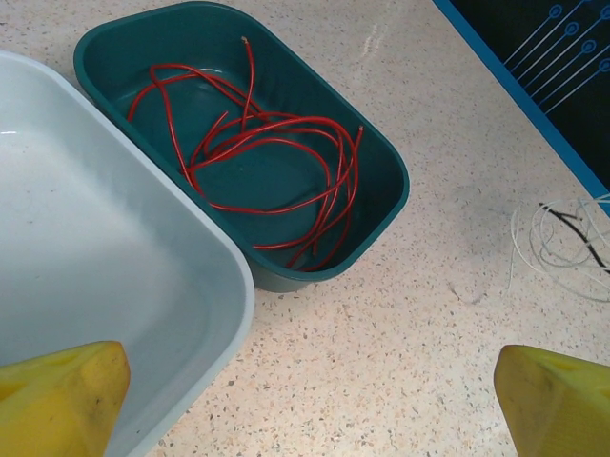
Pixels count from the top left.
Q1. Q: distance between the white bin located at (114, 248) and the teal bin located at (398, 186) (centimetres)? Number only.
A1. 21.6

Q2. The desk located at (381, 324) — depth (centimetres)? Number only.
A2. 30.3

Q3. Depth to point (374, 16), please. [centimetres] Number only.
A3. 52.9

